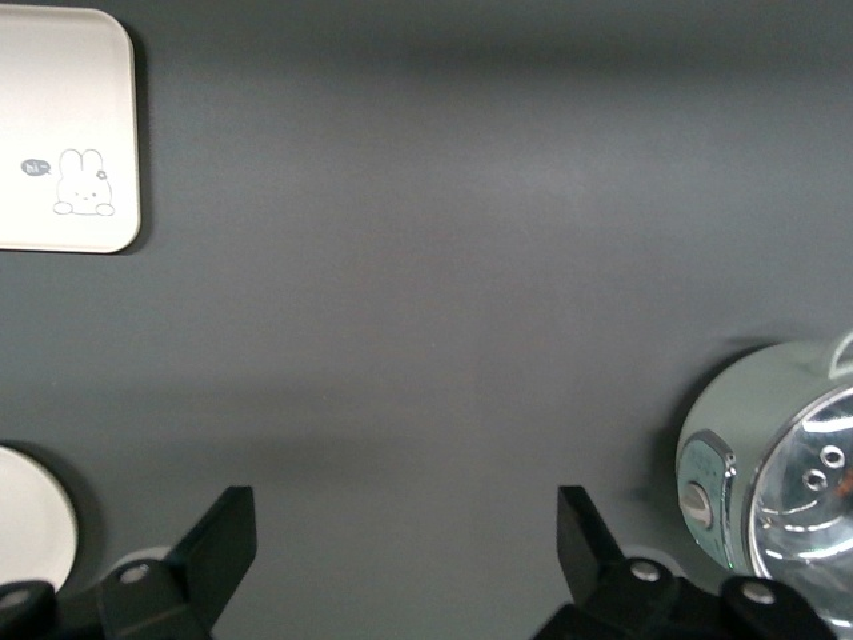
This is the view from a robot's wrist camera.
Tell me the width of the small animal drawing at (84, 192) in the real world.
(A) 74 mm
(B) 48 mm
(B)
